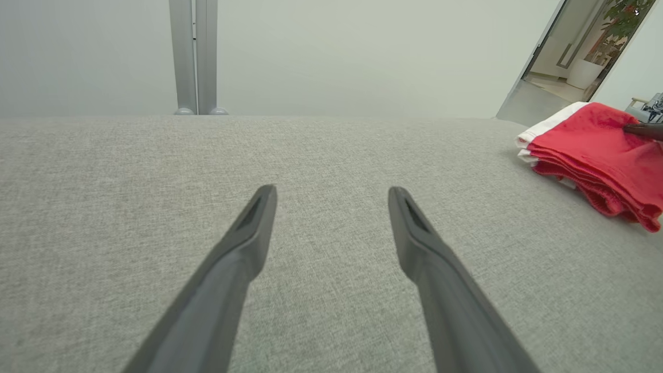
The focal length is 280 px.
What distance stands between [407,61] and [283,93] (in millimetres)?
333

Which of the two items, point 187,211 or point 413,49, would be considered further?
point 413,49

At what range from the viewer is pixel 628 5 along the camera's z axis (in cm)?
270.9

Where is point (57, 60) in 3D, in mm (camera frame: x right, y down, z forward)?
(-442, -204, 413)

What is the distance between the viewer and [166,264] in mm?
133

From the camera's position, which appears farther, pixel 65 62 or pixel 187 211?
pixel 65 62

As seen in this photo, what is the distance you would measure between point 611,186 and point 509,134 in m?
0.196

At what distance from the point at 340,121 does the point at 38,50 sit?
1.610 feet

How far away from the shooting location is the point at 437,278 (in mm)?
71

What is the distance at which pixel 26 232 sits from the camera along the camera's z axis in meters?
0.127

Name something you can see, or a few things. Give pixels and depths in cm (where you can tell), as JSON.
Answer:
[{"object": "white planter", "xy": [583, 74]}, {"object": "plant", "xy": [631, 6]}, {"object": "plain pale wall", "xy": [386, 40], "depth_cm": 64.5}]

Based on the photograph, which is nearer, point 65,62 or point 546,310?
point 546,310

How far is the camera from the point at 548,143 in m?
0.317

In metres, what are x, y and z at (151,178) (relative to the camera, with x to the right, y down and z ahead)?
(-0.118, -0.005, 0.178)

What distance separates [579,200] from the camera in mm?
307

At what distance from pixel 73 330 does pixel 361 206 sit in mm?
163

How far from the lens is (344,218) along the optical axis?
0.615 ft

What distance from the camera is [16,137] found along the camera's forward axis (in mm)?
188
